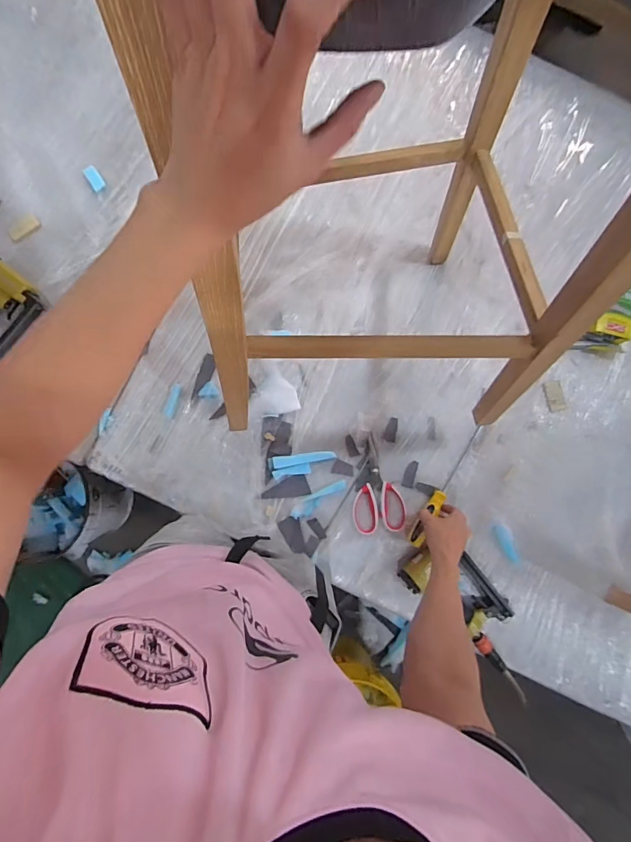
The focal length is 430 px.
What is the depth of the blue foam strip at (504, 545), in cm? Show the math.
Opposite edges: (498, 522), (513, 563)
Actual size across the line of sight ~ 8.8 cm
Size in the image = sqrt((513 - 498)**2 + (563 - 522)**2) = 44 px
Depth = focal length * actual size / size in the image = 430 * 8.8 / 44 = 86.0 cm
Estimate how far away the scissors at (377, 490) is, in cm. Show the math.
Opposite edges: (370, 432), (369, 535)
Actual size across the line of sight ~ 19.7 cm
Size in the image = sqrt((370 - 369)**2 + (535 - 432)**2) = 103 px
Depth = focal length * actual size / size in the image = 430 * 19.7 / 103 = 82.2 cm
